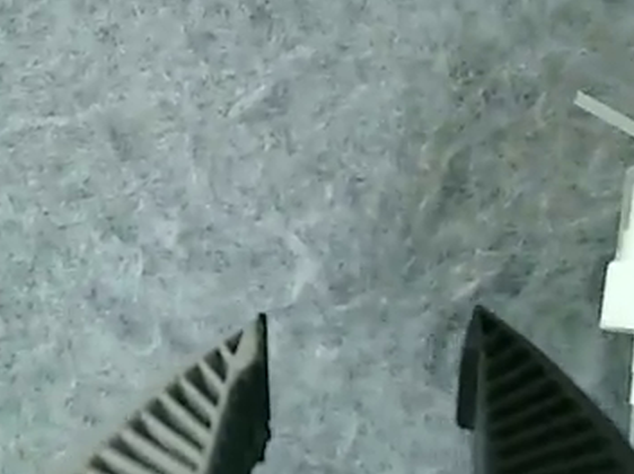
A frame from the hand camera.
Is the spot at <367, 6> more distant from the camera than 400 mm? no
Is the gap between the camera and the spot at <49, 367> smaller than 300 mm? yes
Range to the spot at <430, 248>? [mm] approx. 199 mm
Let me know the depth of the spot at <458, 81>. [mm] approx. 203 mm
How far does the spot at <198, 277> sit from the spot at <49, 367>? [mm] approx. 45 mm
